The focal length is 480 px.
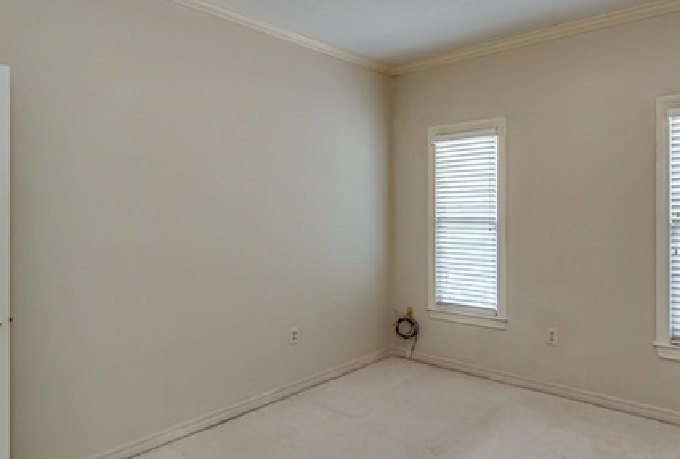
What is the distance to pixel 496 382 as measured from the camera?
12.7 ft

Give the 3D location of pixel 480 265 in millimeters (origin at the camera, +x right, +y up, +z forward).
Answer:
(1229, -313, 4061)

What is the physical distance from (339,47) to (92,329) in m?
2.78

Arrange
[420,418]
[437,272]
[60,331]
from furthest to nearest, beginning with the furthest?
[437,272]
[420,418]
[60,331]

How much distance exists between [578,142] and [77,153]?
3.24m

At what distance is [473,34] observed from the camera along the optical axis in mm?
3699

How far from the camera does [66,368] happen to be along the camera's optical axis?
9.08 ft

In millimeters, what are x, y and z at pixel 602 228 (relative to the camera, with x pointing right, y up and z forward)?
(1903, 5, 3282)

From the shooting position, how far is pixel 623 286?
10.5 ft

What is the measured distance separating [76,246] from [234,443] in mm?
1464

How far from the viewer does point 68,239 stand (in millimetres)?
2778

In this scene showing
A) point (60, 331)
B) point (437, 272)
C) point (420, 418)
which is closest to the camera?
point (60, 331)

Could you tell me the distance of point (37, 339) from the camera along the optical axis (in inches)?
106

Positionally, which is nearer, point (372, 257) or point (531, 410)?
point (531, 410)

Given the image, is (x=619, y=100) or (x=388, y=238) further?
(x=388, y=238)

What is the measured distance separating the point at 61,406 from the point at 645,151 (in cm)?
384

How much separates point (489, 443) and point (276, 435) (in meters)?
1.33

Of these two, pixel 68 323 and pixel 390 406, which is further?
pixel 390 406

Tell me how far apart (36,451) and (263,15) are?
292 cm

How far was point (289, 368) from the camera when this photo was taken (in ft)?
12.6

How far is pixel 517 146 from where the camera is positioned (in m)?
3.76

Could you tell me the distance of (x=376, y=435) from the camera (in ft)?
10.0

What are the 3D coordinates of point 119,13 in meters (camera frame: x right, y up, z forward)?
(-1.23, 1.23, 2.94)
